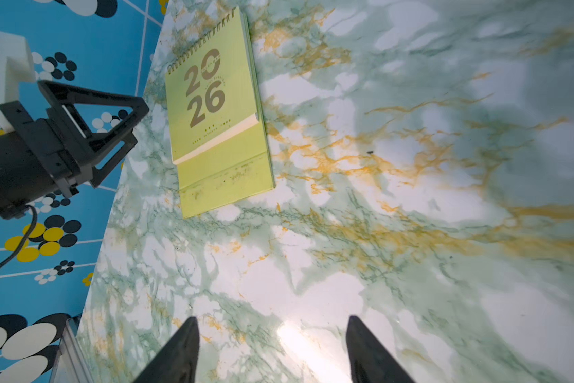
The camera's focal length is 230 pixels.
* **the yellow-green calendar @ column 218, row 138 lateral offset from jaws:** 6.2 cm to the left.
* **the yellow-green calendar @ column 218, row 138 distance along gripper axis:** 22.2 cm.
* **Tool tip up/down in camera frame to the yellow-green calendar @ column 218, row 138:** Up.
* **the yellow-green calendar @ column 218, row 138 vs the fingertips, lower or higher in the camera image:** Higher.
